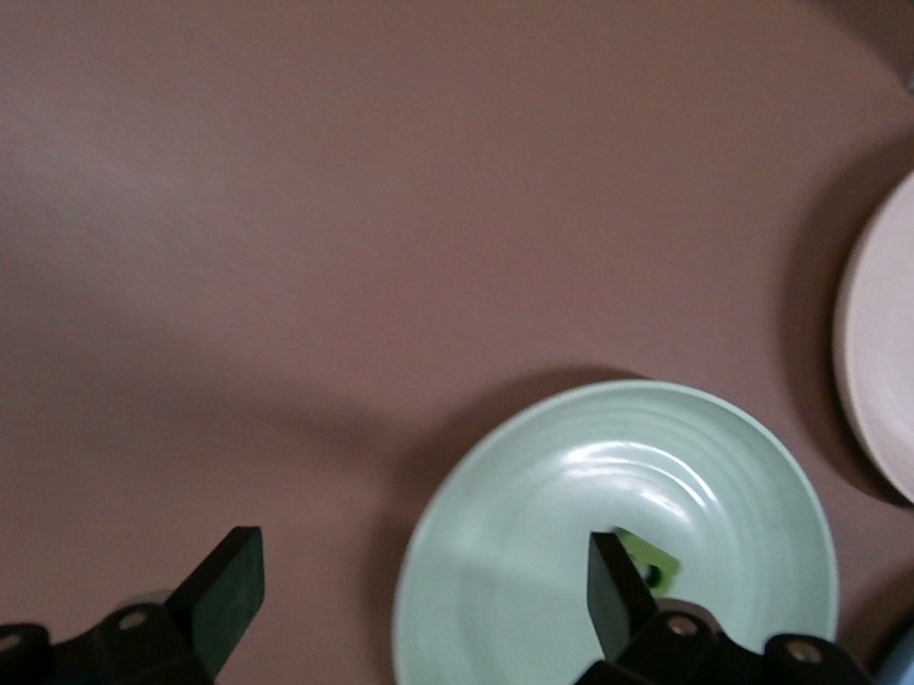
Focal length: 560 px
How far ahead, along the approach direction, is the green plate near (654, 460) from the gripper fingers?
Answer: 8.9 centimetres
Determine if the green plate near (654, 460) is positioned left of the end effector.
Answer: No
